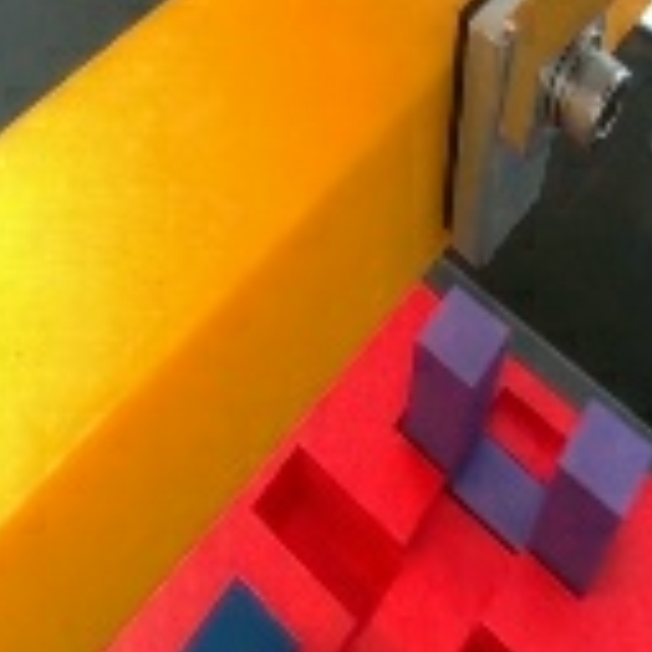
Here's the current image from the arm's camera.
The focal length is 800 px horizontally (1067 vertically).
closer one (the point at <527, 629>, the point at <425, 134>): The point at <425, 134>.
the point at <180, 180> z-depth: 9.7 cm.
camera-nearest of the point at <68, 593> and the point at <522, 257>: The point at <68, 593>.
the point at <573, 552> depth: 33.4 cm.
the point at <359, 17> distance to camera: 11.0 cm.
